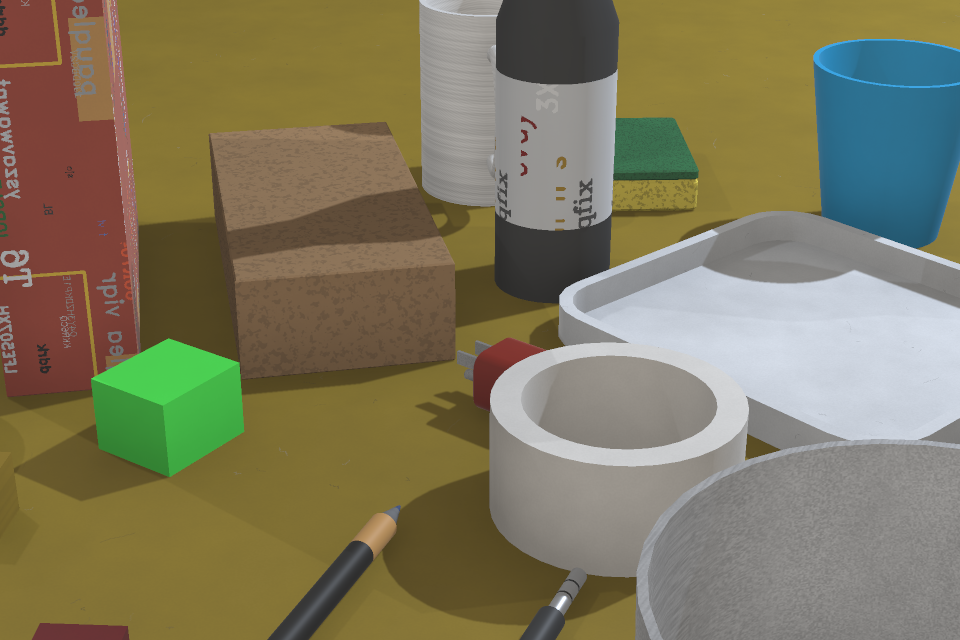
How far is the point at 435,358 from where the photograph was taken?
2.495ft

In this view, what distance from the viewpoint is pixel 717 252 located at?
862 millimetres

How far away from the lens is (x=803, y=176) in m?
0.985

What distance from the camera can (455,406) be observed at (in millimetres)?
723

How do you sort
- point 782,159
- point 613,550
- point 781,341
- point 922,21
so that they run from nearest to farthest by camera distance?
point 613,550 < point 781,341 < point 782,159 < point 922,21

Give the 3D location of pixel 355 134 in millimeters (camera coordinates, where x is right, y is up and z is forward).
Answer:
(-69, 103, 901)

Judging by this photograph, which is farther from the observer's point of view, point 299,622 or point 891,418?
point 891,418

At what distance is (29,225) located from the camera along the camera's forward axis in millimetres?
697

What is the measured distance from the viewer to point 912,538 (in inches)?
20.36

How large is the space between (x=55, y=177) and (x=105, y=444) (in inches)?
4.56

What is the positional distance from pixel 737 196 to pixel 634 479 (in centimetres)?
40.4

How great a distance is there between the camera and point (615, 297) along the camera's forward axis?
816 mm

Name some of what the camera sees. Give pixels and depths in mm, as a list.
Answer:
- box [329,252]: 752 mm
- plug [556,609]: 568 mm

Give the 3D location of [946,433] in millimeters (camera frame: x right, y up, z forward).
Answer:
(194, -47, 674)

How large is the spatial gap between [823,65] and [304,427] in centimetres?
37.4

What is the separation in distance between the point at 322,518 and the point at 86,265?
0.544 ft

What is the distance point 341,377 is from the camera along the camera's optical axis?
748mm
